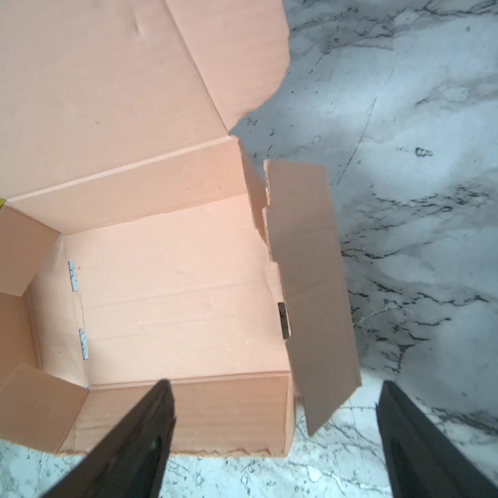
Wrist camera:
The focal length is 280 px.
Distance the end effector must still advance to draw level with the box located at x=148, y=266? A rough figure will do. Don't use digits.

Ninety-nine millimetres.

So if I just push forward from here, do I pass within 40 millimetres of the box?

No.

